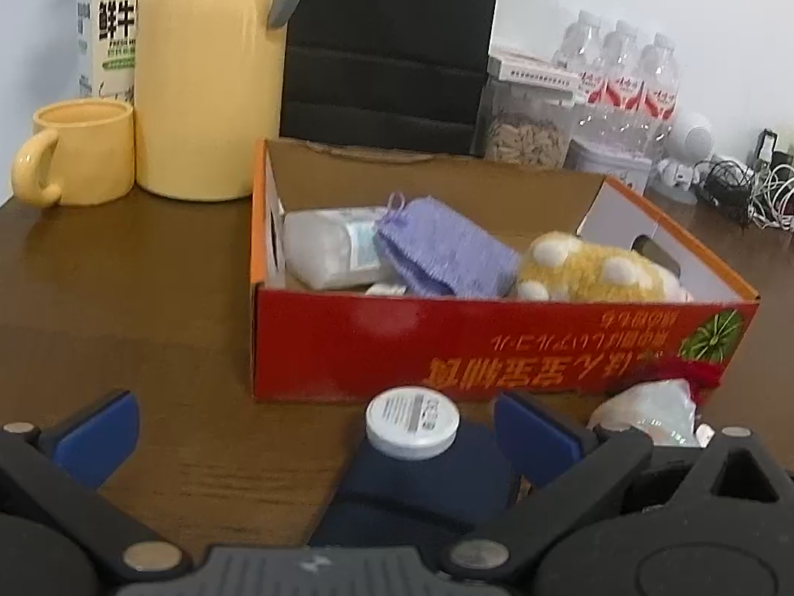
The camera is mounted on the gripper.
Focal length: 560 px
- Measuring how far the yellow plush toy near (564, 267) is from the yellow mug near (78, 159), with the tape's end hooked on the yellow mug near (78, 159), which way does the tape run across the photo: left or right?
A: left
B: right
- B: right
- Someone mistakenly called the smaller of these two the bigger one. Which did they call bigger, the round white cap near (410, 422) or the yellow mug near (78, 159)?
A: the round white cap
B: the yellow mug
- A: the round white cap
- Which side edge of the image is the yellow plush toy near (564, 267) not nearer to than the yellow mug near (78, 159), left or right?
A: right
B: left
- B: left
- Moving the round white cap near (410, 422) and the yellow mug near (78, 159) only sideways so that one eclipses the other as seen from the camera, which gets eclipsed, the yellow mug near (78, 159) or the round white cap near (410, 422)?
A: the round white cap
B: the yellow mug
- B: the yellow mug
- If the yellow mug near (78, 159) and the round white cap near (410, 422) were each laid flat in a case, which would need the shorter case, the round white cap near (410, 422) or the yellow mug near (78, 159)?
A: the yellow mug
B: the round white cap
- B: the round white cap
